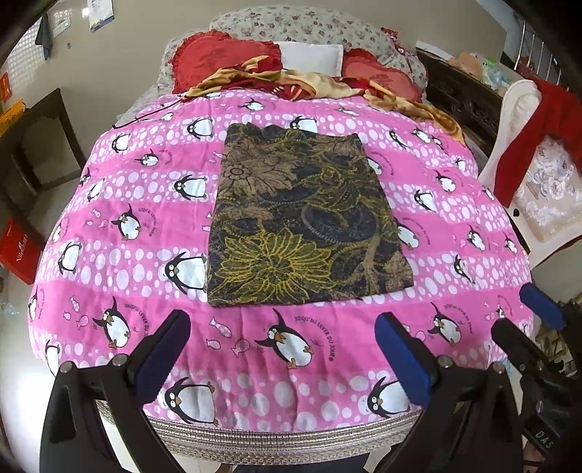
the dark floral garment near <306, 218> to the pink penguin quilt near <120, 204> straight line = 0.27 m
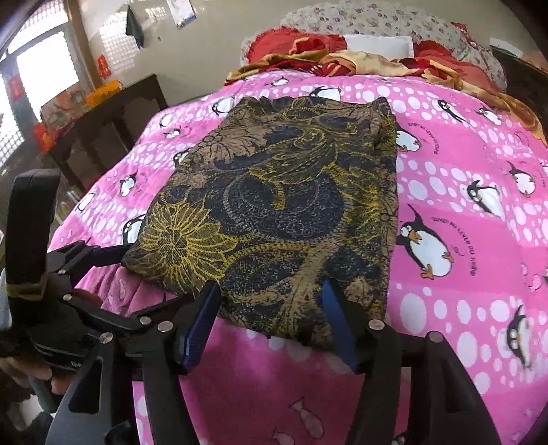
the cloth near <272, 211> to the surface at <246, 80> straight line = 0.41 m
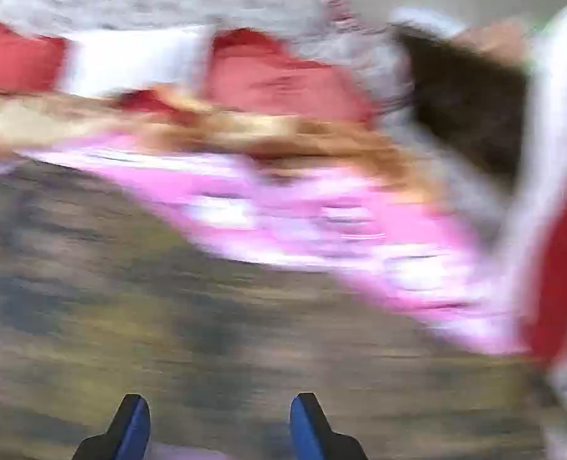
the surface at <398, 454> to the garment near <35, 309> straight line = 0.23 m
